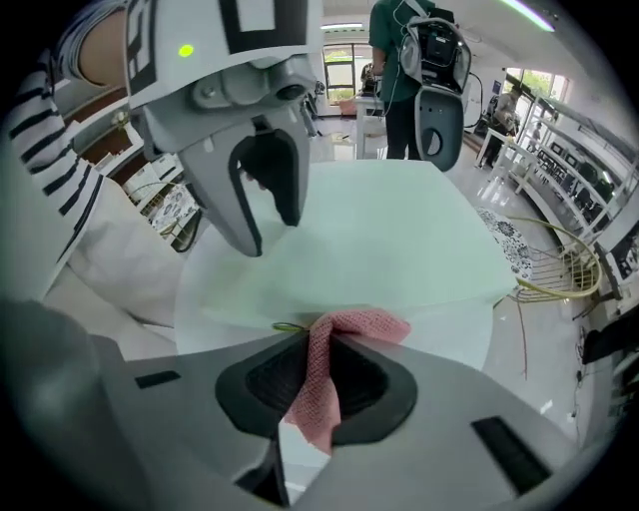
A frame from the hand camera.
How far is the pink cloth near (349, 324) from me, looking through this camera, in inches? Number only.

4.1

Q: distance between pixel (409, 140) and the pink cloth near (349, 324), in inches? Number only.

41.7

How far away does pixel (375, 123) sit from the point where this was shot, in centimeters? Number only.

95.6

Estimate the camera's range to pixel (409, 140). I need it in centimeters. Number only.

67.5

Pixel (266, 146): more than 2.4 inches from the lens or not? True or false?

true

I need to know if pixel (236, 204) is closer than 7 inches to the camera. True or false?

true

